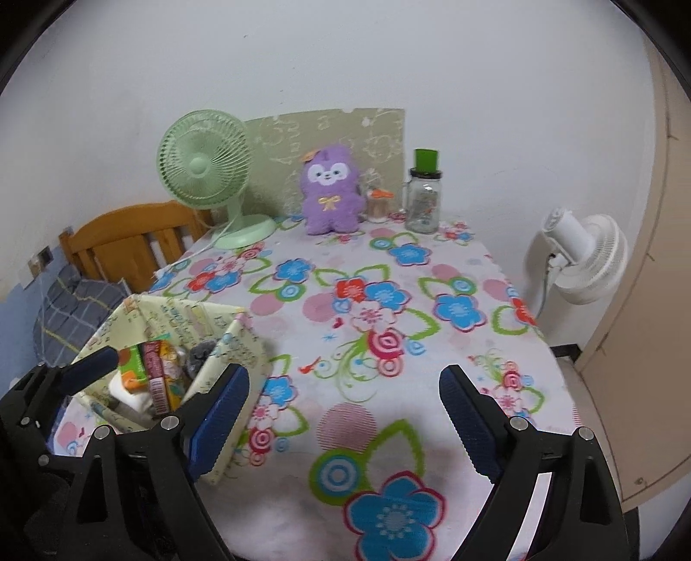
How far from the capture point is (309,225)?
1.905 ft

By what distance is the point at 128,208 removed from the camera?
0.644m

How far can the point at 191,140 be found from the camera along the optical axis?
0.382 metres

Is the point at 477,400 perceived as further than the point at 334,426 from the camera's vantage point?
No

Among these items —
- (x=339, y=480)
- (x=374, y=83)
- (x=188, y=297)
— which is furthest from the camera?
(x=374, y=83)

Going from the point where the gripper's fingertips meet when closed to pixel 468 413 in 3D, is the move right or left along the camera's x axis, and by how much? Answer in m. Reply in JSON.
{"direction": "right", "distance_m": 0.044}

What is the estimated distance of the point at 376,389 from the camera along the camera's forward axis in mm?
270

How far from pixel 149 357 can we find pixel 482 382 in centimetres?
33.4

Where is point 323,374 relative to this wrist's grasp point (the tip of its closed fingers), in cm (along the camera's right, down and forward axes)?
(-2.3, 5.2, 16.1)

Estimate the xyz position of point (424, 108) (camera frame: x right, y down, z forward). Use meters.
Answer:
(0.198, -0.458, 0.510)

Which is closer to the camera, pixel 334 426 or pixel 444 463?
pixel 444 463

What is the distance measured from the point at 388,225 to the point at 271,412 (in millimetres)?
495

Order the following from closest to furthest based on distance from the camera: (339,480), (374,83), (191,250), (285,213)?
(339,480), (374,83), (191,250), (285,213)

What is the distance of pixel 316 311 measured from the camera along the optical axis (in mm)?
377

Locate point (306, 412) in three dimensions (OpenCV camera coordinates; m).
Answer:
(-0.038, 0.119, 0.251)

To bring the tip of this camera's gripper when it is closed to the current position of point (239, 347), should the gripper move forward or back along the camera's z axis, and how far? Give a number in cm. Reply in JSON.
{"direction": "forward", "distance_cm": 9.4}

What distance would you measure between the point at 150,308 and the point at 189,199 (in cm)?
30.5

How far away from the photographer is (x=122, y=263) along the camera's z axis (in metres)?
0.775

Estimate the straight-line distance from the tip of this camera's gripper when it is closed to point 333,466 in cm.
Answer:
13.9

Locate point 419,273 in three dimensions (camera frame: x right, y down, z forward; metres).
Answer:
(0.130, -0.038, 0.440)

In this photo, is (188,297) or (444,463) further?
(188,297)

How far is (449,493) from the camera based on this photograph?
170 mm

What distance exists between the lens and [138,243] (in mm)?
729

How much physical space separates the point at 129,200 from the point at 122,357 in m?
0.782

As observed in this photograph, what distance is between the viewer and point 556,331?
92.0 centimetres

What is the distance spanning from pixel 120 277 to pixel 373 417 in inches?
44.76

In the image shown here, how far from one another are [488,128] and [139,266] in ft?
4.022
